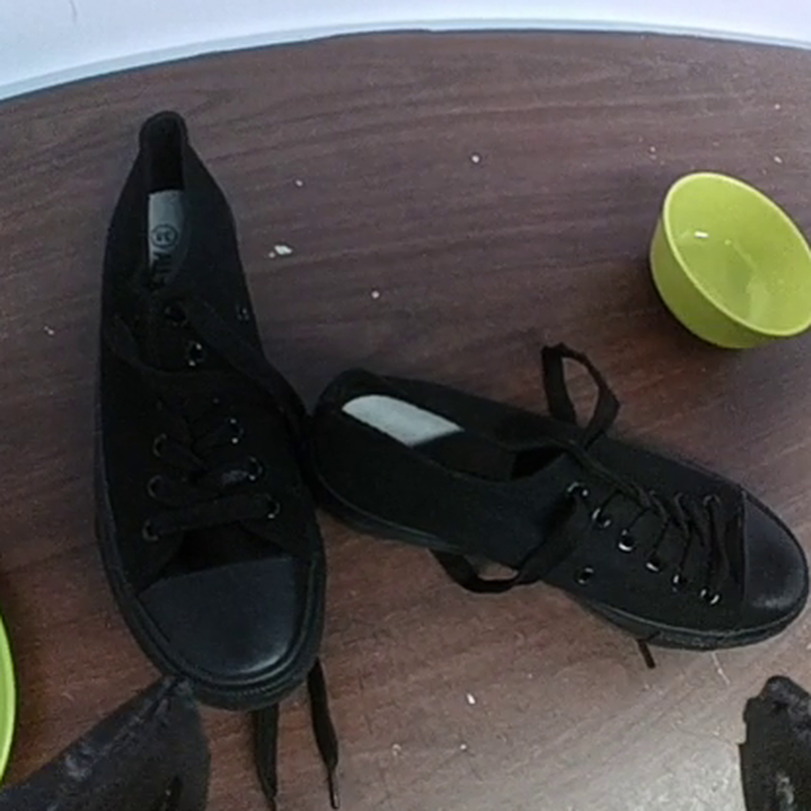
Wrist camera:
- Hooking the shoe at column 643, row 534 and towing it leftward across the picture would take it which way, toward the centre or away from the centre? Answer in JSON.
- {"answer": "toward the centre"}
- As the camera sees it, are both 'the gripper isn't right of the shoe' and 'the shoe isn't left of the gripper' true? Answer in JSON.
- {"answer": "yes"}
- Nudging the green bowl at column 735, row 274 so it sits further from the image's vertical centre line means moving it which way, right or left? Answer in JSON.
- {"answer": "right"}
